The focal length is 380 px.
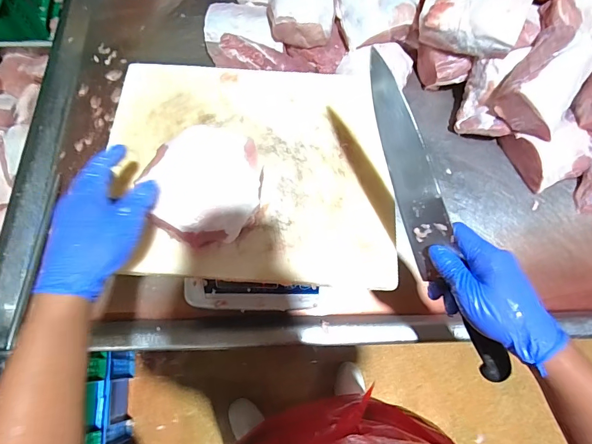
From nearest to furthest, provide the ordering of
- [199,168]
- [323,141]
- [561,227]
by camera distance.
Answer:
1. [199,168]
2. [323,141]
3. [561,227]

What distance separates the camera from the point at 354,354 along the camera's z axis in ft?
4.534

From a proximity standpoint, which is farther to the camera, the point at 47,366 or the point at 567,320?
the point at 567,320

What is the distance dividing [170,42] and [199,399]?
1.137 meters

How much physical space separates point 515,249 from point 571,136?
0.705 ft

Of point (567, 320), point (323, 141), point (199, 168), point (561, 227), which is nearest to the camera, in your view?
point (199, 168)

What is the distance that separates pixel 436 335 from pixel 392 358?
0.875m

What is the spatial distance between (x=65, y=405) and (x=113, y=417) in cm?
116.1

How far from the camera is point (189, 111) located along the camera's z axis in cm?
52.1

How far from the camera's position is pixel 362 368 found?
4.526ft

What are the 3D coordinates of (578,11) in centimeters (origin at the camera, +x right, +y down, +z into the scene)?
(50.2, -37.4, 66.8)

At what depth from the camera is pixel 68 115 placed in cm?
72.1

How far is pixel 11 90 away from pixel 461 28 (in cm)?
109.9

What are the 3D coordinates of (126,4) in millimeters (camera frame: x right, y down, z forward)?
(-379, -487, 842)

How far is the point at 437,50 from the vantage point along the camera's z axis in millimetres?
720

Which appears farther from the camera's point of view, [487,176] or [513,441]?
[513,441]

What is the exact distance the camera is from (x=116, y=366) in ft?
4.193

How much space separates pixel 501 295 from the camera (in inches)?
13.45

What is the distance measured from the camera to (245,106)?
20.76 inches

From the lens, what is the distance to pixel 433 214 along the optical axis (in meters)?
0.387

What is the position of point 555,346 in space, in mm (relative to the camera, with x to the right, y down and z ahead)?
(222, 107, 322)

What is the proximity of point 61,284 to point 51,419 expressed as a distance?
0.100m

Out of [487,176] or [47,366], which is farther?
[487,176]
